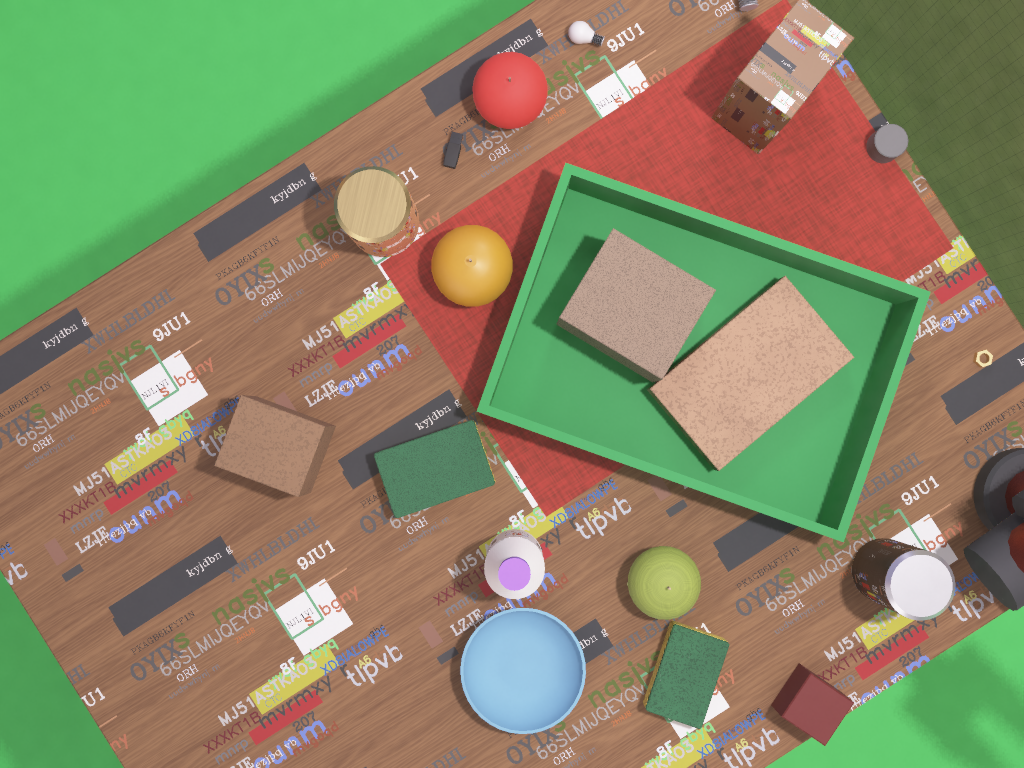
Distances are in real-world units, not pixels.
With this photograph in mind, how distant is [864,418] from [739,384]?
131 mm

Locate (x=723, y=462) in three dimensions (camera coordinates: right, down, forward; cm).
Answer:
(21.4, 7.9, 123.0)

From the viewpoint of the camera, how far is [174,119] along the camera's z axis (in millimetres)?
1970

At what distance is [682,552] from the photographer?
48.11 inches

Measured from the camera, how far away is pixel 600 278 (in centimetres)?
118.1

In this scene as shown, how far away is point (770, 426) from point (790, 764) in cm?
92.1

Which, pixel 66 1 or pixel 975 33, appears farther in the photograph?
pixel 66 1

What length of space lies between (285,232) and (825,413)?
59.3 centimetres

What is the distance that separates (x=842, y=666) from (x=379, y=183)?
68.0 cm

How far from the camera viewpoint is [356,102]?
197.0 centimetres

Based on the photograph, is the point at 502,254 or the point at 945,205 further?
the point at 945,205

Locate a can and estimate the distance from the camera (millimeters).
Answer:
(376, 211), 1163 millimeters

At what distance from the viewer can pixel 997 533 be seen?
116.5 centimetres

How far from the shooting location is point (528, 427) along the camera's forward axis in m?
1.192

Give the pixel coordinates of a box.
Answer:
[635, 306]

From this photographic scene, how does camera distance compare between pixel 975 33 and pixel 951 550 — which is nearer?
pixel 951 550

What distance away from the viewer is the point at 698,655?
1.231 m

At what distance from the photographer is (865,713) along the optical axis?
1939 millimetres

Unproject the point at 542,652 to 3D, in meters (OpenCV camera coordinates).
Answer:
(0.031, 0.277, 1.256)
